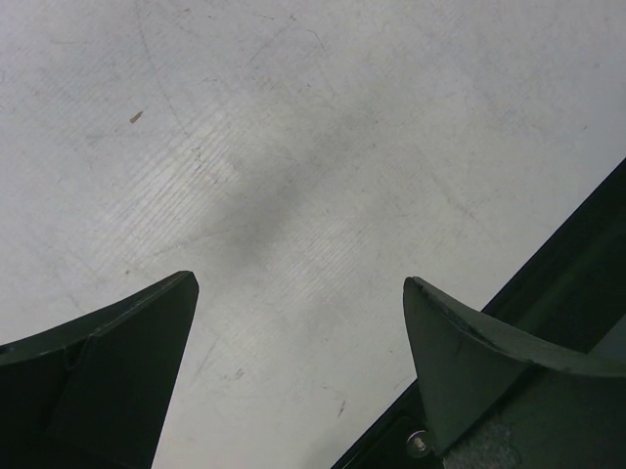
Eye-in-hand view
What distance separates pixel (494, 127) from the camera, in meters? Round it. Approx. 0.35 meters.
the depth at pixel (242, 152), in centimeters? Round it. Approx. 31 centimeters.
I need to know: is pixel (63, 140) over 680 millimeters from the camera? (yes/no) No.
